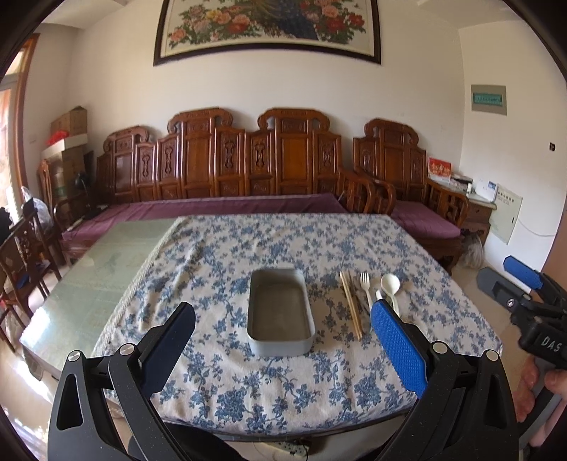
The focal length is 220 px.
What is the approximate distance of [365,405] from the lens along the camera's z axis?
0.27 meters

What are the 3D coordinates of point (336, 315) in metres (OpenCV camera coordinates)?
(0.121, 0.166, 0.462)

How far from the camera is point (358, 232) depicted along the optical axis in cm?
82.5

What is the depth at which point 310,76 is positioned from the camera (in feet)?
4.18

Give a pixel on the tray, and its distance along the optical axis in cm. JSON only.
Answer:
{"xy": [279, 312], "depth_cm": 46.7}

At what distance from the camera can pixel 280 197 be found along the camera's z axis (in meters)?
1.50

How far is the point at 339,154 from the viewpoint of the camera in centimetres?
148.8

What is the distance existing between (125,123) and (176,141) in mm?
593

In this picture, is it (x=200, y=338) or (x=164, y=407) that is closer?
(x=164, y=407)

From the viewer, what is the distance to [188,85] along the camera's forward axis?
123.6 centimetres

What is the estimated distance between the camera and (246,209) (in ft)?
4.32

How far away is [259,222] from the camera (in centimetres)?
87.5

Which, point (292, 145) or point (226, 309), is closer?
point (226, 309)

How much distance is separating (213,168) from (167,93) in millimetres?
783

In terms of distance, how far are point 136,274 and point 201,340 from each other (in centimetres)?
34.3

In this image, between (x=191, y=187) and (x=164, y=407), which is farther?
(x=191, y=187)

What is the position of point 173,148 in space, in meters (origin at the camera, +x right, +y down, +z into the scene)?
(-0.834, -0.712, 1.405)

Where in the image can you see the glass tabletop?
(99,269)

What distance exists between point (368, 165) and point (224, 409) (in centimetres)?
169.8
